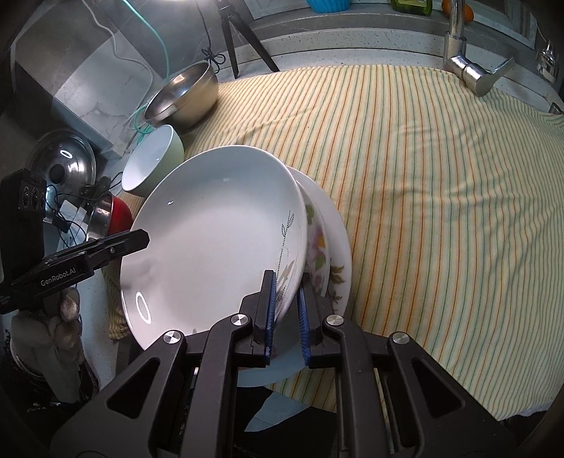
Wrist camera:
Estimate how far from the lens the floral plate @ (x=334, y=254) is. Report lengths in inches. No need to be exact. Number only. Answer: 6
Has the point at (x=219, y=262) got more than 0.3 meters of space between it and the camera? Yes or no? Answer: no
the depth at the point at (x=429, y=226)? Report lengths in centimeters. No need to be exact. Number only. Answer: 15
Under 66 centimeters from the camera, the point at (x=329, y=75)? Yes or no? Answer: yes
